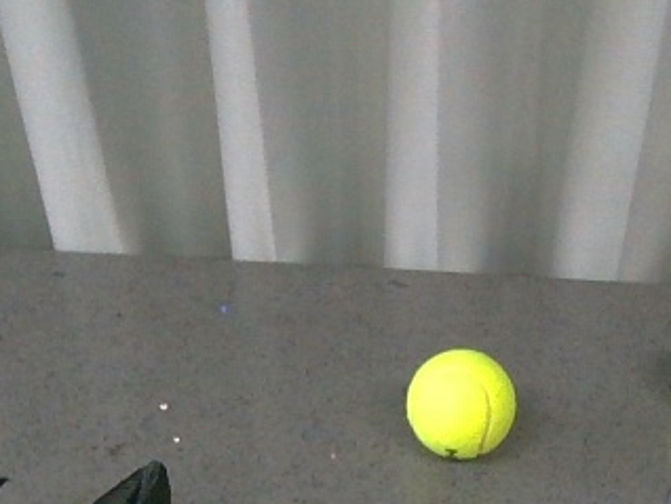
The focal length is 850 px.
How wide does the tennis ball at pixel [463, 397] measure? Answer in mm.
My estimate is 65 mm.
